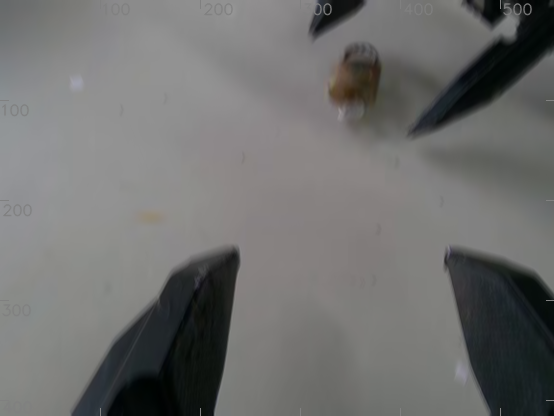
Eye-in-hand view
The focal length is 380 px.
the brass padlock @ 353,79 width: 1.0 inches
